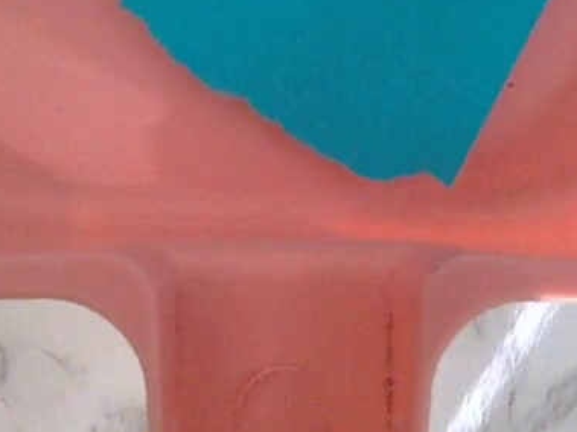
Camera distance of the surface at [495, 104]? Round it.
9 centimetres
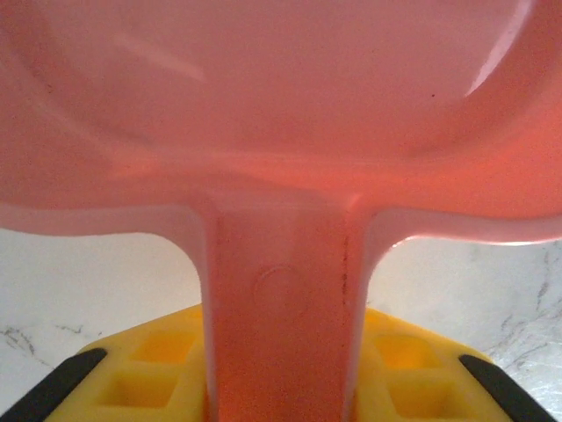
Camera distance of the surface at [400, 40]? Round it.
8 centimetres
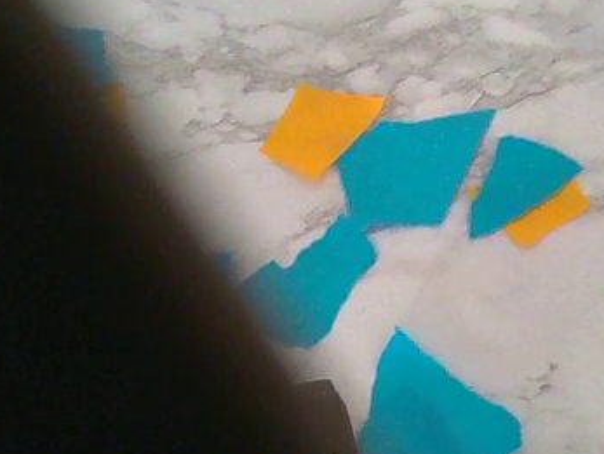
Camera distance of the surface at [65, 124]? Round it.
39 centimetres
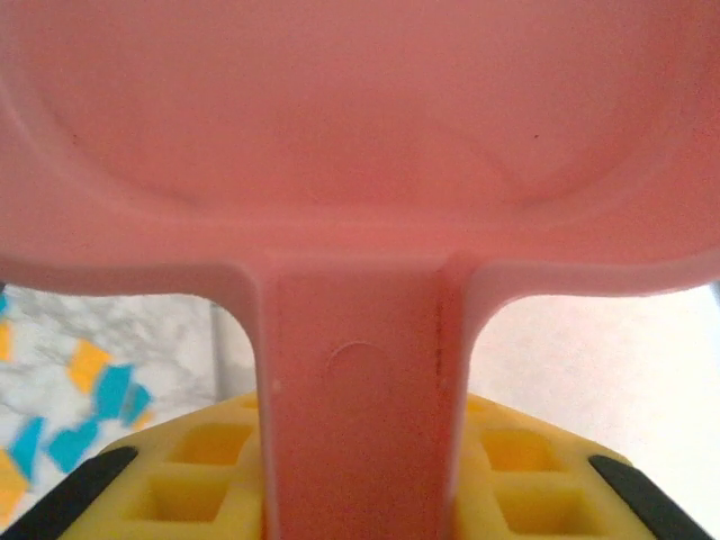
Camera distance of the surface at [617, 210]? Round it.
7 centimetres
